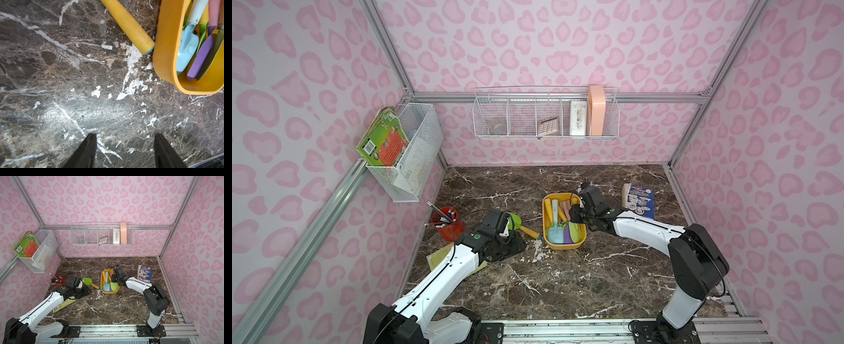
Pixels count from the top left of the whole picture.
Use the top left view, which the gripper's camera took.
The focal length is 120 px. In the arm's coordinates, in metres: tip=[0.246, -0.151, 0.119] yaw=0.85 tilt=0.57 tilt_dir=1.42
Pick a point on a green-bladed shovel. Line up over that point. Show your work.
Green-bladed shovel: at (124, 20)
Going straight down, the gripper lands at: (92, 95)
Gap right in the picture ≈ 0.043 m
Gap up in the picture ≈ 0.104 m
Picture right, in the arm's axes = (cos(yaw), sin(yaw)) = (cos(0.85), sin(0.85)) = (0.660, 0.751)
Picture up, in the arm's axes = (-sin(yaw), cos(yaw)) = (-0.751, 0.660)
Move = gap right · picture right + gap up · picture up = 0.043 · (0.660, 0.751) + 0.104 · (-0.751, 0.660) = (-0.050, 0.101) m
New position = tip + move = (0.246, -0.151) + (-0.050, 0.101) = (0.196, -0.050) m
Length of the move = √((-0.050)² + 0.101²) = 0.113 m
Lined up already (within 0.02 m)? 0.113 ≥ 0.02, so no
